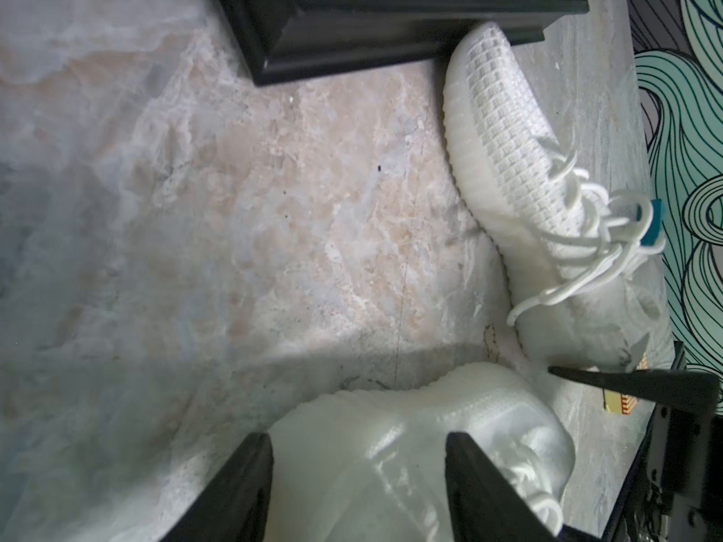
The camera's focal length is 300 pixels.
**Question:** How far is the point at column 218, row 123 located from the point at column 424, row 59 (centimetres)? Answer in a sentence.
**Answer:** I get 14.0 cm.

**Question:** the depth at the point at column 218, row 123 (centimetres)? Tell me briefly.
**Answer:** 12.9 cm.

**Question:** How far off is the point at column 440, row 166 from whoever took this picture (centimetres)? Tell me briefly.
**Answer:** 20.2 cm.

**Question:** Compute the depth of the point at column 174, row 262 in camera coordinates. I need it in centimetres. Tell me briefly.
**Answer:** Depth: 11.4 cm.

**Question:** Measure how much further back the point at column 662, row 270 is relative to the point at column 218, row 452. I need it in centimetres. Tell me briefly.
**Answer:** by 41.7 cm

**Question:** Could you work out the distance between the point at column 174, row 262 and the point at column 662, row 270 (centimetres)? Tell me briefly.
**Answer:** Just about 73.3 cm.

**Question:** What's the depth of the point at column 580, row 356 in this frame (centimetres)? Tell me briefly.
**Answer:** Estimated at 20.8 cm.

**Question:** Can you measure the point at column 218, row 452 to the point at column 580, row 356 (centimetres)? Tell me briefly.
**Answer:** Roughly 22.6 cm in a straight line.

